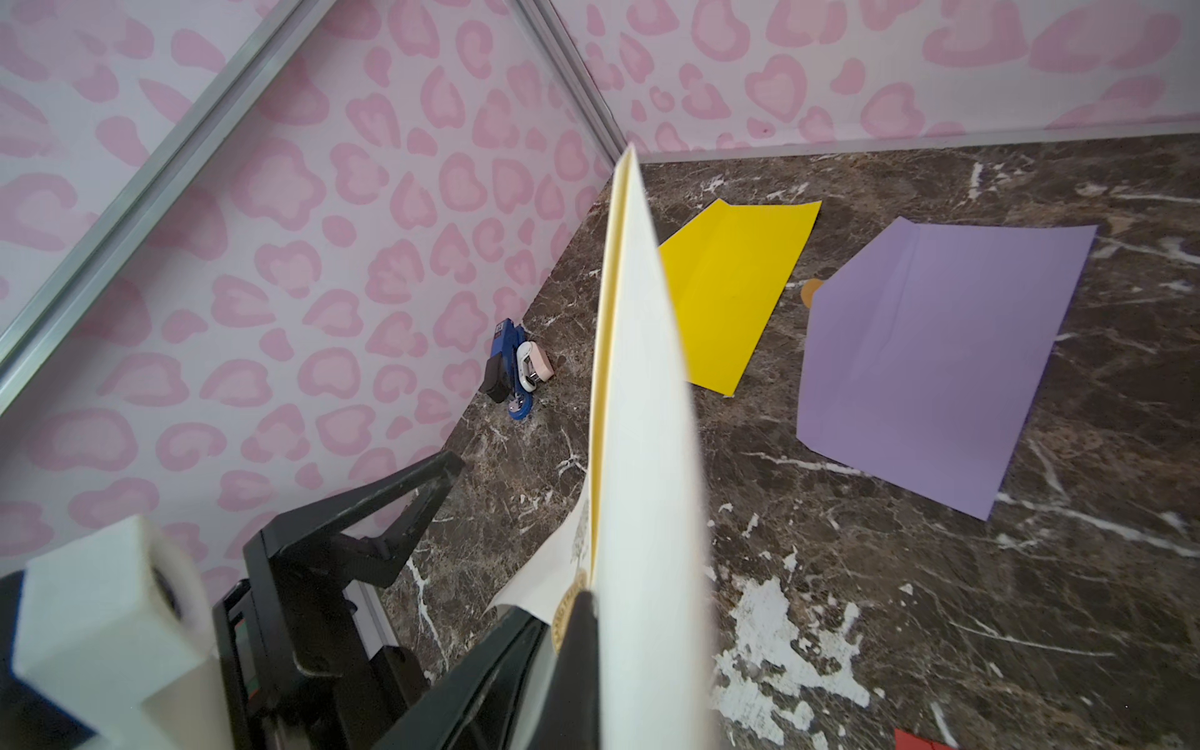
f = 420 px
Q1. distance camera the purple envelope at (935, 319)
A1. 33.8 cm or so.

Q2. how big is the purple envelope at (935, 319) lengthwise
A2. It measures roughly 21.8 cm.

